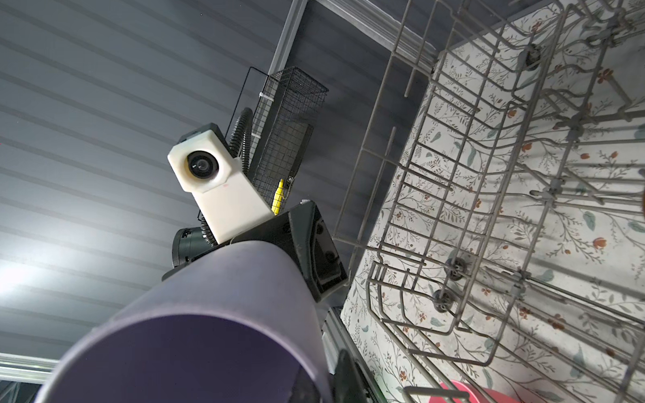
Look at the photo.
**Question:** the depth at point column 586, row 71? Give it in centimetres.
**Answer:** Its depth is about 35.6 cm.

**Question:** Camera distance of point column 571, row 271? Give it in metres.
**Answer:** Looks like 0.304 m.

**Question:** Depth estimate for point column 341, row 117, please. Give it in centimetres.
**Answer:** Approximately 74.1 cm.

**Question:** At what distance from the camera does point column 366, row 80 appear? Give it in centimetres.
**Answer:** The depth is 74.4 cm.

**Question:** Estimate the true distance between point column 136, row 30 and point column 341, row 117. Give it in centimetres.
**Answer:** 48.3 cm

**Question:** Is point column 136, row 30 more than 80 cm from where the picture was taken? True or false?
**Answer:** false

